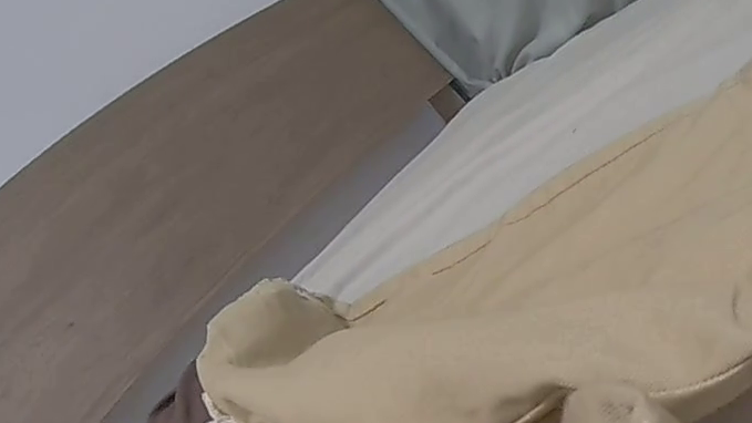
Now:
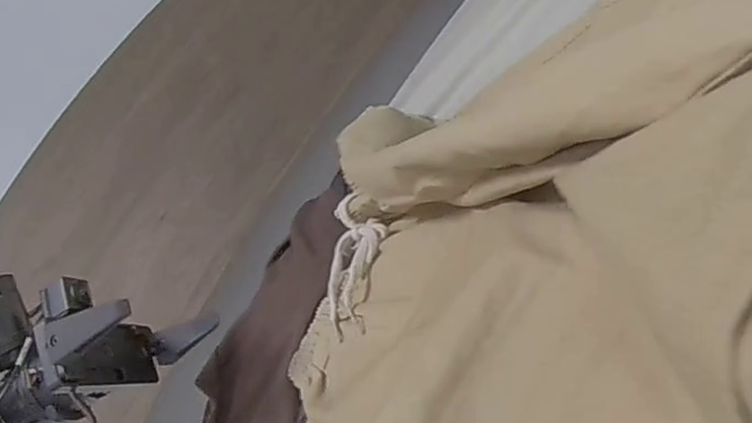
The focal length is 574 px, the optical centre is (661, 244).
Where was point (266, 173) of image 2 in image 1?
[186, 299]
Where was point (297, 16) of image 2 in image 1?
[250, 141]
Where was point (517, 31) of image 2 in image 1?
[438, 216]
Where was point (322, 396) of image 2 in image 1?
out of view
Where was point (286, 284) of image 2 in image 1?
out of view
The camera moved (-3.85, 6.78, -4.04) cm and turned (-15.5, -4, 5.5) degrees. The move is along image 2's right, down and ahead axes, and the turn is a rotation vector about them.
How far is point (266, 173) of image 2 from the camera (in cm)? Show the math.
Same point in image 1: (186, 299)
Lens distortion: too large to triangulate
Depth by eye ≈ 89.8 cm
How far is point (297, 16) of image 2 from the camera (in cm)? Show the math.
Same point in image 1: (250, 141)
Lens distortion: too large to triangulate
Depth by eye ≈ 97.4 cm
